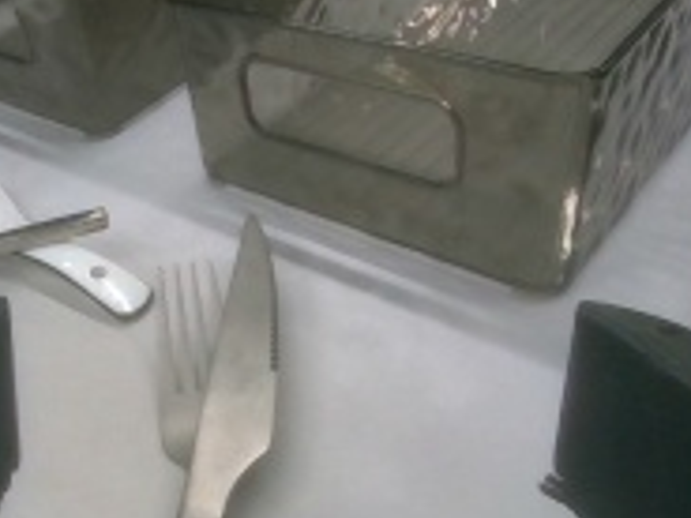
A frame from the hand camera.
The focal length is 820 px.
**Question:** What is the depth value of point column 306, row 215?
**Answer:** 0.309m

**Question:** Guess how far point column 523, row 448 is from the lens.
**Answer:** 0.225m

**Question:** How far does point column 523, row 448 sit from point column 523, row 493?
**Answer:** 0.014m

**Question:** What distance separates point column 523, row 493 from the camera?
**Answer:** 0.214m

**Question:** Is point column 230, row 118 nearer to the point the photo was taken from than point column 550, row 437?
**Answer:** No

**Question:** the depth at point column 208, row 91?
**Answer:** 0.301m

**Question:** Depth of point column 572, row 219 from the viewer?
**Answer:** 0.252m

